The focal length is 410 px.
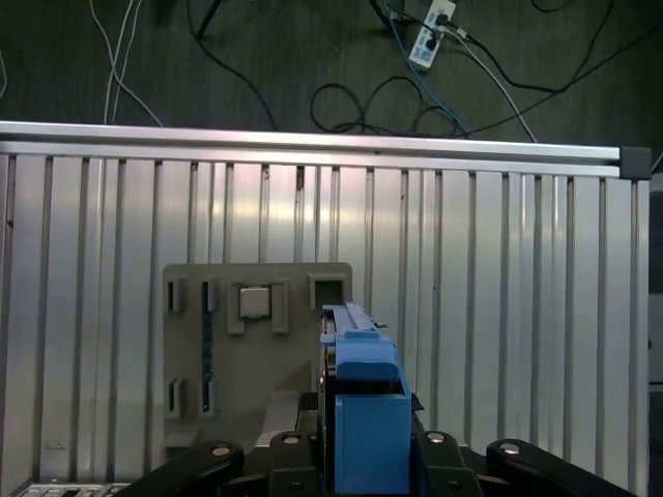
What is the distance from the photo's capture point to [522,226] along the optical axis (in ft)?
1.582

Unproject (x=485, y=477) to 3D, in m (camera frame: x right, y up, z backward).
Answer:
(0.041, -0.059, -0.106)

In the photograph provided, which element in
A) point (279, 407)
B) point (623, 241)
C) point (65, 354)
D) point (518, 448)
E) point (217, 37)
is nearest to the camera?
point (518, 448)

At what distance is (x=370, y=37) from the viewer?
133.7cm

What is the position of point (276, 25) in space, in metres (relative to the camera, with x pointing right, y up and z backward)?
(-0.172, 0.740, -1.324)

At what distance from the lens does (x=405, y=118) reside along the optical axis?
1.344 metres

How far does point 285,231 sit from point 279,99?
3.225 feet

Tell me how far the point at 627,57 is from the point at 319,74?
1.060m

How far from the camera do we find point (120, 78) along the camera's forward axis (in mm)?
1304

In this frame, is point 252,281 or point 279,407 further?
point 252,281

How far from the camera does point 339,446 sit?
10.9 centimetres

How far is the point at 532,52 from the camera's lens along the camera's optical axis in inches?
54.09

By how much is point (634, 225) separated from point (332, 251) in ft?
1.201

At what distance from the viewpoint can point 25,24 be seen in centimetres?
129.9

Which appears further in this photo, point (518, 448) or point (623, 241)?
point (623, 241)

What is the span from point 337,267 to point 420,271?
0.319 ft

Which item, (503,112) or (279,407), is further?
(503,112)

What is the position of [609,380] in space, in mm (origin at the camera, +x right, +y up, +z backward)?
(332, -151, -481)

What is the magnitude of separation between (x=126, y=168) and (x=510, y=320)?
471 mm

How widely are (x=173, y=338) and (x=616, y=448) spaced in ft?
1.732

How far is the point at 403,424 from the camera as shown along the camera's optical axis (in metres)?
0.110

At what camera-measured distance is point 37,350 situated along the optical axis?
44.8 cm

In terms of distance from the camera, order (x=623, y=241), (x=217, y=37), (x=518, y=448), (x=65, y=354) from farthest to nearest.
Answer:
(x=217, y=37), (x=623, y=241), (x=65, y=354), (x=518, y=448)
